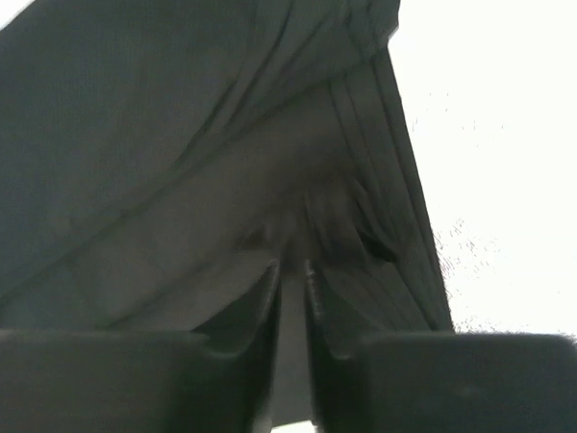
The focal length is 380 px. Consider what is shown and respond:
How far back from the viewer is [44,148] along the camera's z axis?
181 millimetres

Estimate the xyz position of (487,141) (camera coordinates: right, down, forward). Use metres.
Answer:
(0.080, -0.030, 0.151)

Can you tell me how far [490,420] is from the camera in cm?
2.9

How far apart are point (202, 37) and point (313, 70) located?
47mm

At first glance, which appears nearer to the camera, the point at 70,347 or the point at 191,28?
the point at 70,347

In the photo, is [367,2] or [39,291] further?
[39,291]

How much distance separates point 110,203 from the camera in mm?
187

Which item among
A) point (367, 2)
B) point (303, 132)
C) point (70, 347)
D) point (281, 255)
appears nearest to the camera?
point (70, 347)

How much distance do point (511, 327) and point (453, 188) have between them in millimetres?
79

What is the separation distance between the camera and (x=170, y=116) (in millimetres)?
167

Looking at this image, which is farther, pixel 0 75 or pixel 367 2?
pixel 0 75

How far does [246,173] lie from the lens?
0.171m

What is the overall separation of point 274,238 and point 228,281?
36mm

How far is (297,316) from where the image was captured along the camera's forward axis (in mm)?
194

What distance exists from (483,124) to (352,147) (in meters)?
0.052

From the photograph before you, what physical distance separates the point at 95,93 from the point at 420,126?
0.141m

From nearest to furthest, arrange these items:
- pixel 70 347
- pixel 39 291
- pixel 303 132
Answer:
1. pixel 70 347
2. pixel 303 132
3. pixel 39 291

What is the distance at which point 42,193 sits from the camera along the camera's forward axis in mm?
191

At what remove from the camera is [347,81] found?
0.151 meters

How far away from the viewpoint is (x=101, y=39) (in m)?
0.159

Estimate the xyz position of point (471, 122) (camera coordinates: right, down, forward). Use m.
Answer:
(0.073, -0.038, 0.149)

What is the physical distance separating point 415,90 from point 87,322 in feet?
0.700

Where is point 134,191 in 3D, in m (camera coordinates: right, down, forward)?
(-0.074, -0.012, 0.183)
